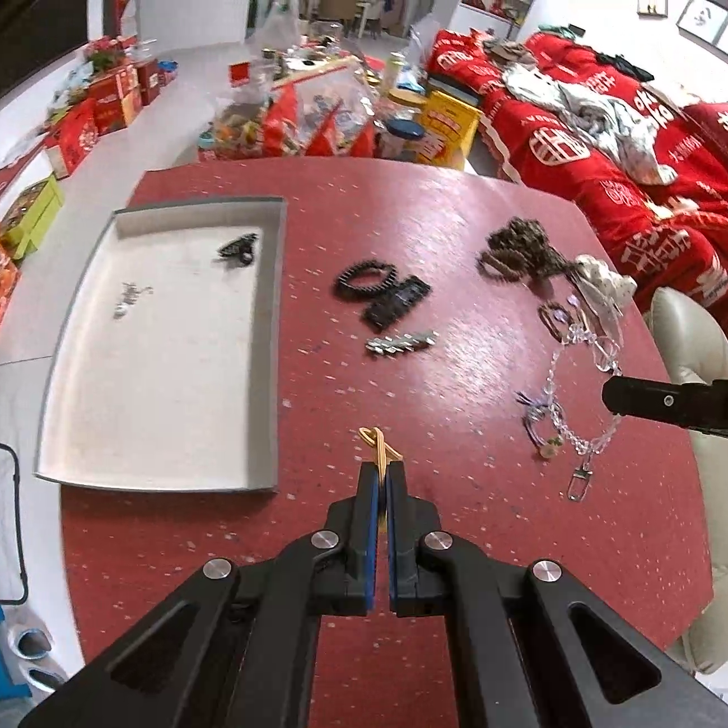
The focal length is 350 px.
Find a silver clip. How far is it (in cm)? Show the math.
Pixel: (399, 343)
Opposite edges: (366, 349), (436, 340)
Size in pixels = √((436 - 366)² + (349 - 340)²) = 71 px
Physical size ≈ 6.5 cm
Depth = focal length × physical size / size in pixels = 350 × 6.5 / 71 = 32.0 cm
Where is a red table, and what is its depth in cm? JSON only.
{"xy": [435, 223], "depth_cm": 40.1}
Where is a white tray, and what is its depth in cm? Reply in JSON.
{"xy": [155, 358], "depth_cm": 25.0}
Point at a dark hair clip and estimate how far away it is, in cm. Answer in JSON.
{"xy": [238, 249], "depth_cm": 29.9}
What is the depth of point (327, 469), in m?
0.25
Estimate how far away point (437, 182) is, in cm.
44.5
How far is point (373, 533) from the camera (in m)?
0.09
